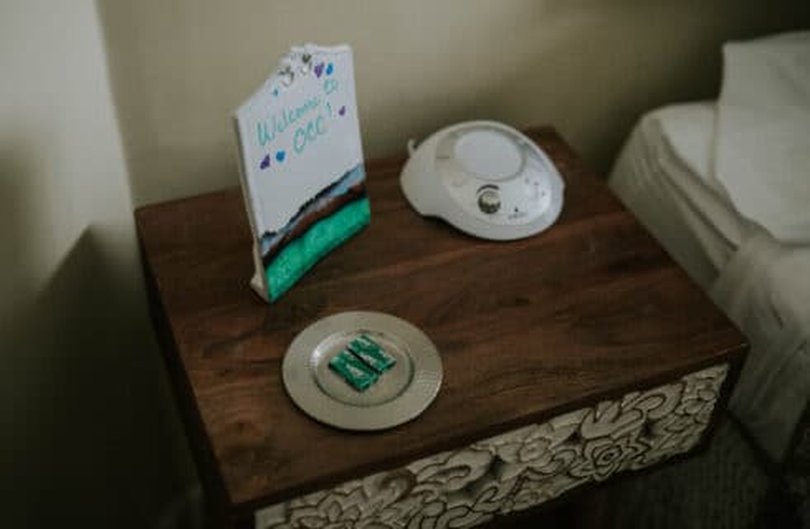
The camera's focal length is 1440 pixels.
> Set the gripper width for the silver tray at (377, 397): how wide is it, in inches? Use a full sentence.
The true width of the silver tray at (377, 397) is 5.1 inches.
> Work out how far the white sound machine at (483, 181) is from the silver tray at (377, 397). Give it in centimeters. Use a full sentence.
In the real scene, the white sound machine at (483, 181) and the silver tray at (377, 397) are separated by 25.6 centimeters, point to point.
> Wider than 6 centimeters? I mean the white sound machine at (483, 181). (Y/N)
Y.
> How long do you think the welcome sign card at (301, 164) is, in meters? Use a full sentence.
The maximum extent of the welcome sign card at (301, 164) is roughly 0.217 meters.
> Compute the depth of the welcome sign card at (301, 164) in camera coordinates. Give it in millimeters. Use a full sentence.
The welcome sign card at (301, 164) is at a depth of 1211 millimeters.
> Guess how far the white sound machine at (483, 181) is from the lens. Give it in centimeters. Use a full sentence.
The range from the camera to the white sound machine at (483, 181) is 131.3 centimeters.
